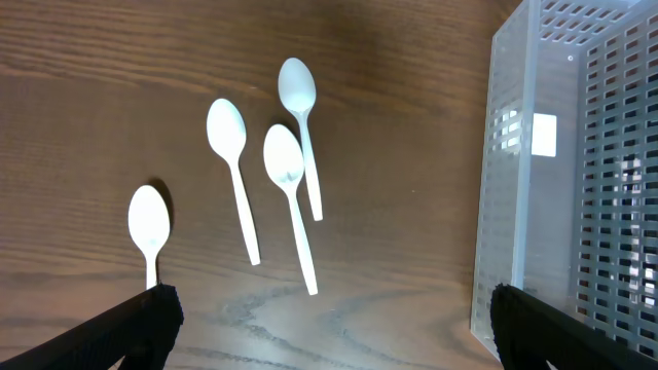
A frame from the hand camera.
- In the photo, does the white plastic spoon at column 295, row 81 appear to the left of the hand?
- yes
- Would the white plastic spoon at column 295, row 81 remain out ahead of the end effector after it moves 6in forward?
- yes
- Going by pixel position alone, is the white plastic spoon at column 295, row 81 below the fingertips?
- no
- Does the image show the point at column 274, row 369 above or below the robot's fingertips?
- below
